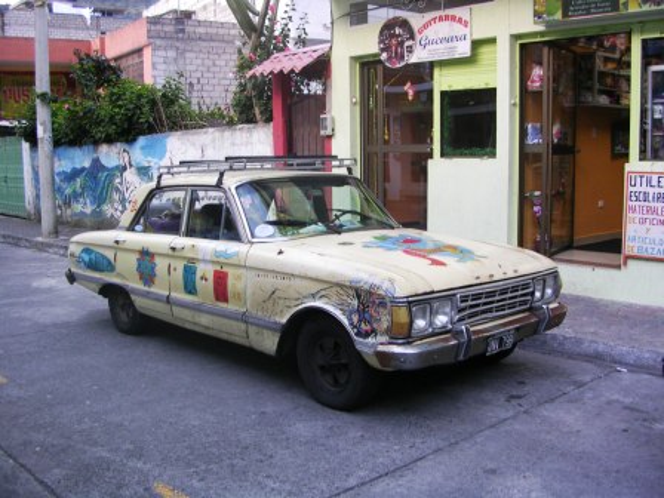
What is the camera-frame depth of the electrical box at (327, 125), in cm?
990.0
